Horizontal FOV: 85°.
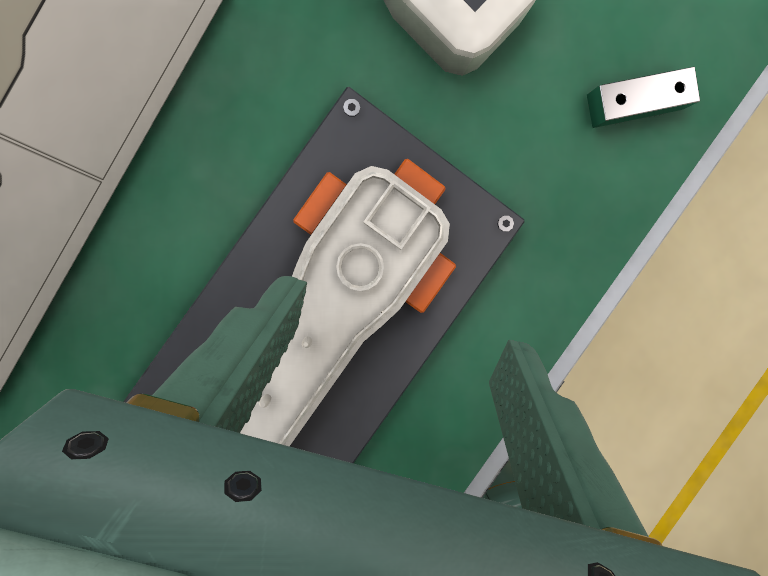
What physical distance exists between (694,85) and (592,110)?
0.166ft

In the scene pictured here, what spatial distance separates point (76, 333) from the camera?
8.22 inches

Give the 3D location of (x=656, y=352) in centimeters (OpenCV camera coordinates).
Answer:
(76.3, 18.1, 117.2)

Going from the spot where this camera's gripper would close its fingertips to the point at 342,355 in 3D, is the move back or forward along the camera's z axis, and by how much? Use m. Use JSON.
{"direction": "forward", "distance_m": 0.036}

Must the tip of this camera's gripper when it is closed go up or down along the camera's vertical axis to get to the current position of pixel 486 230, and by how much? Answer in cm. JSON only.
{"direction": "up", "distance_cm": 4.5}

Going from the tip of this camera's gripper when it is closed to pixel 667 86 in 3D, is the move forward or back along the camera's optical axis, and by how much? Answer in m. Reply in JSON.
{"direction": "forward", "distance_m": 0.061}

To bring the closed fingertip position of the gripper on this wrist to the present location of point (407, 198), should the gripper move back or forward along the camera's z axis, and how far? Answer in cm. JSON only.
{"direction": "forward", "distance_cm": 3.8}

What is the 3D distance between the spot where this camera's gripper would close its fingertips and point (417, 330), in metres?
0.059

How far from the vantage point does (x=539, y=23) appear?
0.218 m

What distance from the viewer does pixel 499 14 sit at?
194 millimetres

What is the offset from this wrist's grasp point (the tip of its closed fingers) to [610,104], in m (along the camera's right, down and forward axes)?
(0.108, -0.109, 0.059)

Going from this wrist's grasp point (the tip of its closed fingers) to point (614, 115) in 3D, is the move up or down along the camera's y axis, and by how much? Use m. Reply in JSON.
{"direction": "up", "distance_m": 0.104}

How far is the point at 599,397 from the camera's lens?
116.6 centimetres

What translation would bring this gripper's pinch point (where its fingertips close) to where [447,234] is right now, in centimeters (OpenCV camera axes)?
(2.3, -4.1, 4.1)

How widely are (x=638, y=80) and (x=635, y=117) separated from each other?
0.018 m

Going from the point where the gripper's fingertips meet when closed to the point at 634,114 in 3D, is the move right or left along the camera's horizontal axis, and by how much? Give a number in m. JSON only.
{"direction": "right", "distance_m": 0.121}

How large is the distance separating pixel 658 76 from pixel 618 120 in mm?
27

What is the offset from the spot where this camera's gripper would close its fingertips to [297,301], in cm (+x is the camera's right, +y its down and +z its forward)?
(-3.4, -1.2, -1.8)

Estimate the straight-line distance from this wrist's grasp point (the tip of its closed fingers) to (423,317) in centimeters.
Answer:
6.0

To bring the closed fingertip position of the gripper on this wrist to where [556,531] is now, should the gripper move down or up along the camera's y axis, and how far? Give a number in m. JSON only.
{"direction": "down", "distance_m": 0.020}
